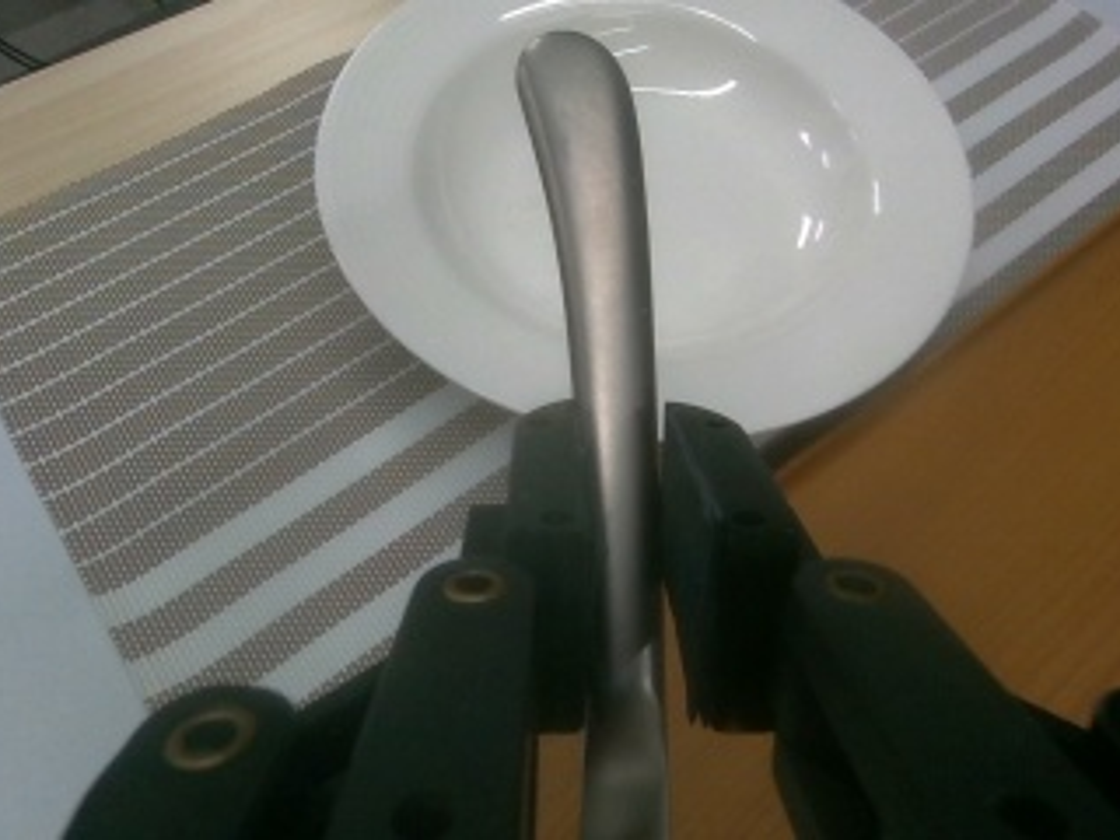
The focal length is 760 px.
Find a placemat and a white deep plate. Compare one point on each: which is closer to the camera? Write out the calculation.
Placemat: pixel (264, 463), depth ≈ 23.0 cm
White deep plate: pixel (810, 183), depth ≈ 26.6 cm
Comparison: 23.0 < 26.6
Closer: placemat
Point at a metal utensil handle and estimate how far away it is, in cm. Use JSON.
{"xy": [572, 82], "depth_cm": 11.0}
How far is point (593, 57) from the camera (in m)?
0.113
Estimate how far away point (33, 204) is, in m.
0.270
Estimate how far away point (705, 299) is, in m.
0.251
